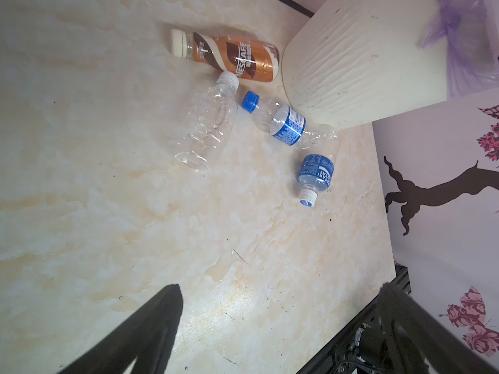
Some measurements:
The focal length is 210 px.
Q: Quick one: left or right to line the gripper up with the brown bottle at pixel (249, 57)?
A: Left.
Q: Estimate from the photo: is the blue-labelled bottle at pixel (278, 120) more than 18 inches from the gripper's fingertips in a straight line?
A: No.
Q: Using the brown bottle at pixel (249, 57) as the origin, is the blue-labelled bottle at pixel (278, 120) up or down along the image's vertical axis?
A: Down.
